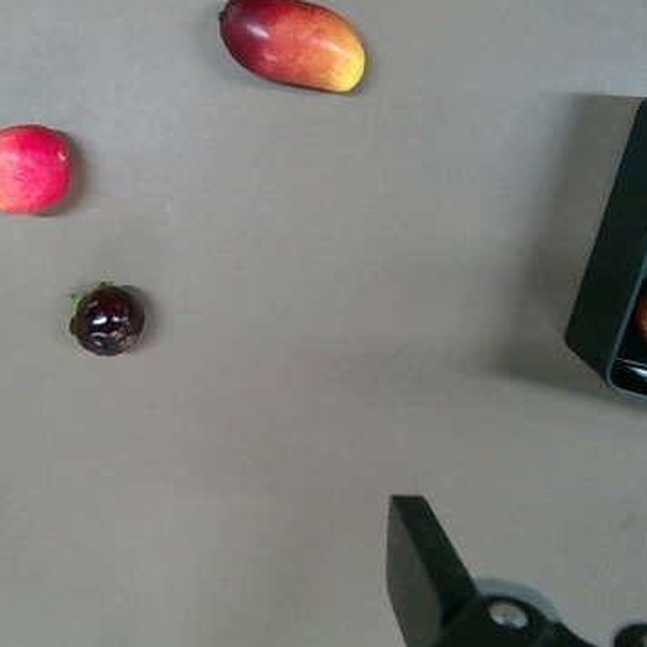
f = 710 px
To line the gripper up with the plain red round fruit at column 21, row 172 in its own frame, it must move 9.9 cm up.
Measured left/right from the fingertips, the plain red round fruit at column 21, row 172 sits 15.1 cm to the left.
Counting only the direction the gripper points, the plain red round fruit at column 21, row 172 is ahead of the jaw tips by 40.7 cm.
